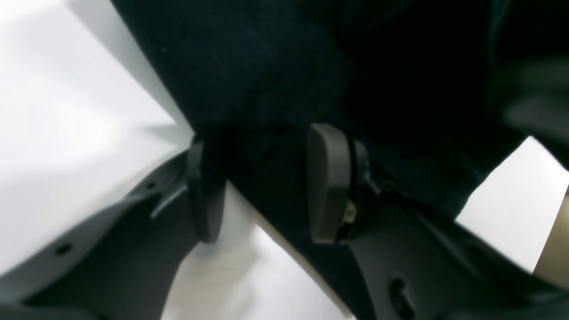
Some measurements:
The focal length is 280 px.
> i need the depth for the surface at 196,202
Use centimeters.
8.4
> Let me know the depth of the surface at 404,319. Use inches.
2.8
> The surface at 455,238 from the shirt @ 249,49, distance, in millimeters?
103
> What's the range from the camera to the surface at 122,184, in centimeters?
10.5
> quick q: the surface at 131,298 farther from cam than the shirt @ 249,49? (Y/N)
N.
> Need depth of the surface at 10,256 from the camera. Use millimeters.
90
